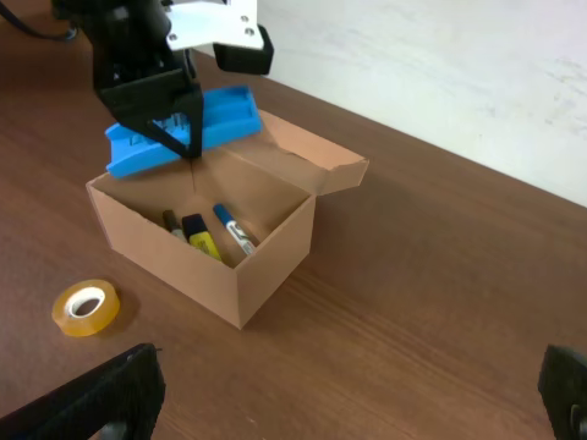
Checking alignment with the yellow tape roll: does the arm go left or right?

Left.

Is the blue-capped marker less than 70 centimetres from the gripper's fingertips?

Yes.

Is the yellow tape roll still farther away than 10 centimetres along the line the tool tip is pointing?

Yes.

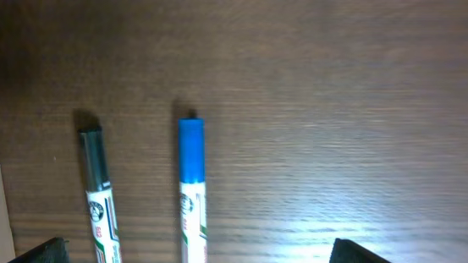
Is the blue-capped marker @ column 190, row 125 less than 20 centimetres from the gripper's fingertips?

Yes.

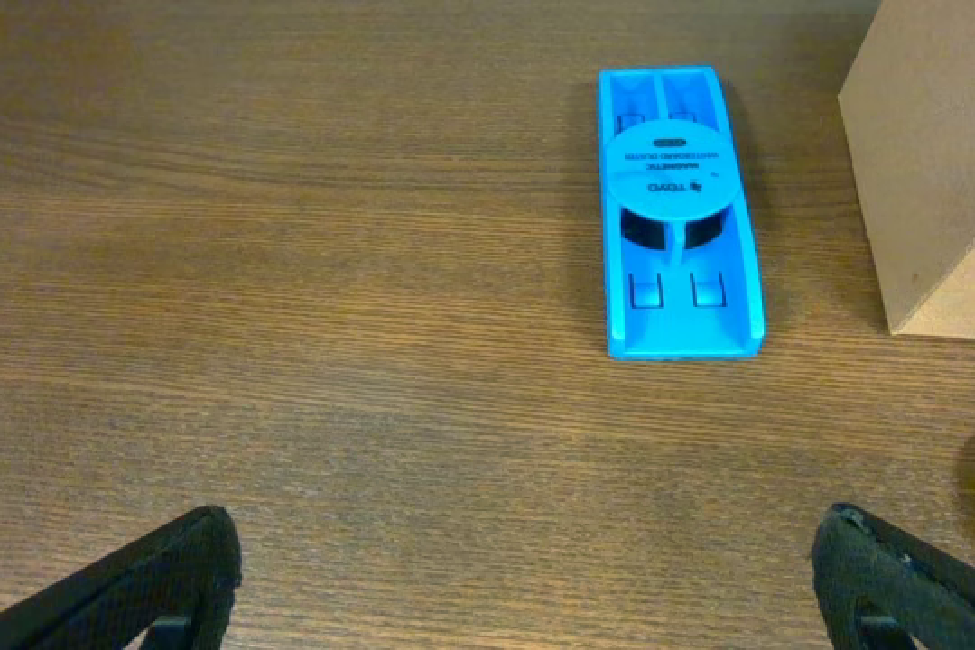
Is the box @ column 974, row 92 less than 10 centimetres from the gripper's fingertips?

No.

